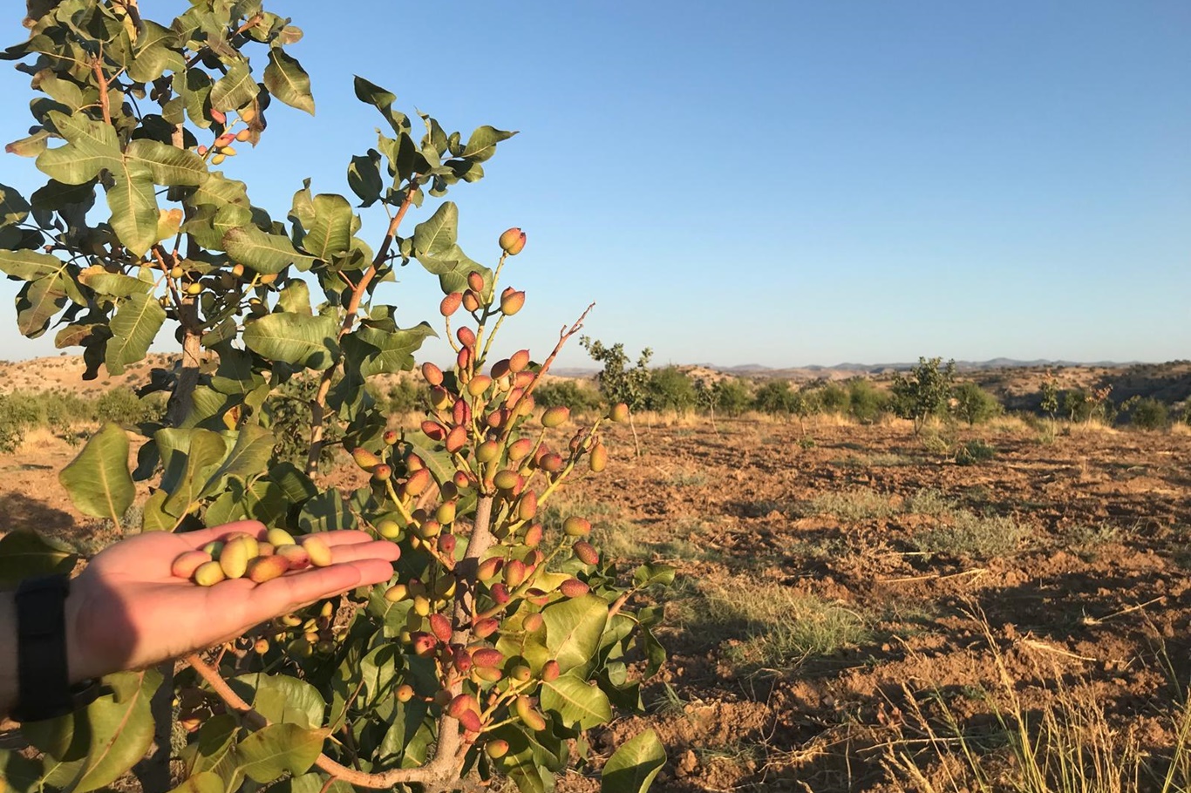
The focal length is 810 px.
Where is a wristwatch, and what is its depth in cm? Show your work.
Pixel: (45, 653)
Endpoints: (39, 578), (51, 718)
Apparent size = sqrt((51 - 39)^2 + (718 - 578)^2) = 141 px
True size: about 6.5 cm
Depth = focal length * true size / apparent size = 810 * 6.5 / 141 = 37.3 cm
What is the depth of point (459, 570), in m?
0.451
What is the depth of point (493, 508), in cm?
47.5
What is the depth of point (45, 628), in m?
0.377
